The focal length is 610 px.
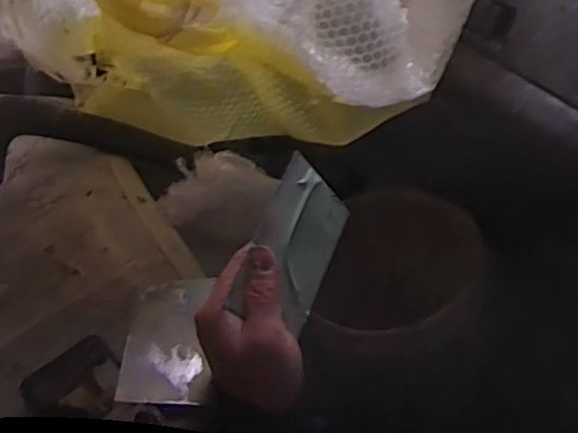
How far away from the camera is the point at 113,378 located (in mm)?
514

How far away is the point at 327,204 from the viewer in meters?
0.511

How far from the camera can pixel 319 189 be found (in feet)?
1.662

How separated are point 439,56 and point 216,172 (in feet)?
0.882

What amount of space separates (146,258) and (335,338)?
26.8cm

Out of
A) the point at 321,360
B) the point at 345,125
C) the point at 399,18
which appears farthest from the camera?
the point at 321,360

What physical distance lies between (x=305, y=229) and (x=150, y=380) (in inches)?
7.19

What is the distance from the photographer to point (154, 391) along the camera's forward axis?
1.657ft

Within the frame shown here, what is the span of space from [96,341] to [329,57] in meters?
0.333

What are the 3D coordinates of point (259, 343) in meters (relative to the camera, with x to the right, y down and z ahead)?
(-0.020, 0.089, 0.429)

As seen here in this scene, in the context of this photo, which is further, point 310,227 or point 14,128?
point 14,128

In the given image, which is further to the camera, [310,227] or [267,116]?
[267,116]

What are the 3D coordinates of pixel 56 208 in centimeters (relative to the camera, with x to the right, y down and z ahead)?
(-25.9, -0.8, 68.1)

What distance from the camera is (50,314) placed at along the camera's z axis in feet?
1.909

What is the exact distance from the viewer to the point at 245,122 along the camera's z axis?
755 millimetres

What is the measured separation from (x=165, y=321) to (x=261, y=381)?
0.156m

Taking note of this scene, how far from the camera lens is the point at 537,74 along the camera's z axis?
0.565 m

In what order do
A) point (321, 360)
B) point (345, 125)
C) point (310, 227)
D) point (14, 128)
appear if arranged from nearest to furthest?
point (310, 227) → point (14, 128) → point (345, 125) → point (321, 360)

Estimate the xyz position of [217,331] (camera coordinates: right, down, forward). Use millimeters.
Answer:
(-52, 83, 442)

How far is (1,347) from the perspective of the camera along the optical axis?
56.8cm

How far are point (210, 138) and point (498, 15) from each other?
350mm

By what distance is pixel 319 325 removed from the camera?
2.522 ft

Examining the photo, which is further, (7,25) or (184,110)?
(184,110)
